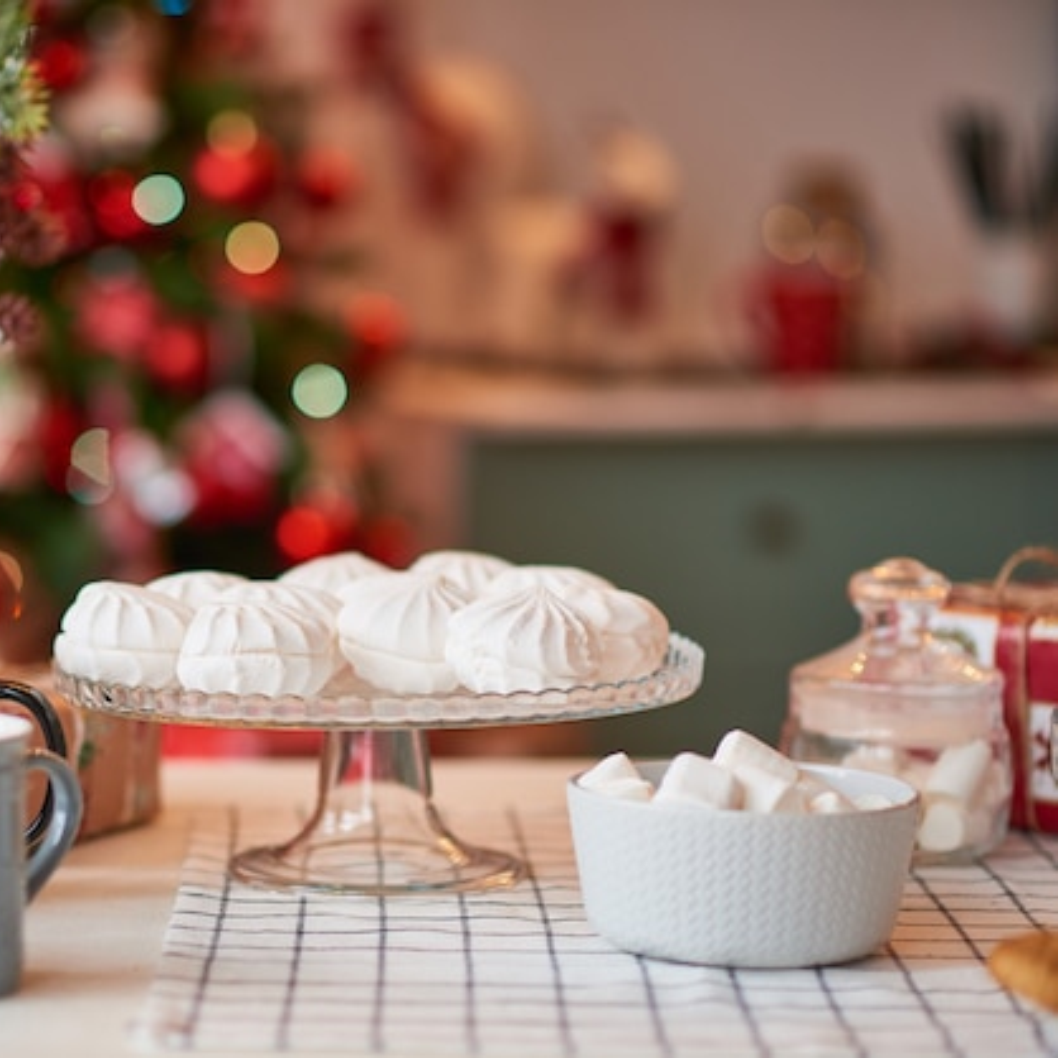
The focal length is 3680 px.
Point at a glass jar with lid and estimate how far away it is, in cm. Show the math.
Location: (909, 712)
Opposite edges: (849, 580), (980, 854)
Span in pixels = √((980 − 849)² + (854 − 580)²) = 304 px
Real span ≈ 14.0 cm
Distance from the camera = focal length × real span ÷ span in pixels = 3680 × 14.0 ÷ 304 = 169.5 cm
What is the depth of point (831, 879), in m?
1.473
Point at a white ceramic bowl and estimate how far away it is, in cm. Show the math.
Location: (745, 874)
Opposite edges: (580, 877), (907, 874)
Span in pixels = √((907 − 580)² + (877 − 874)²) = 327 px
Real span ≈ 13.1 cm
Distance from the camera = focal length × real span ÷ span in pixels = 3680 × 13.1 ÷ 327 = 147.4 cm
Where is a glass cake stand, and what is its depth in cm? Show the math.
Location: (383, 770)
Opposite edges: (59, 689), (697, 684)
Span in pixels = √((697 − 59)² + (689 − 684)²) = 638 px
Real span ≈ 28.8 cm
Distance from the camera = focal length × real span ÷ span in pixels = 3680 × 28.8 ÷ 638 = 166.1 cm
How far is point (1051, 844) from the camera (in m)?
1.736
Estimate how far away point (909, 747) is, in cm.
169.1
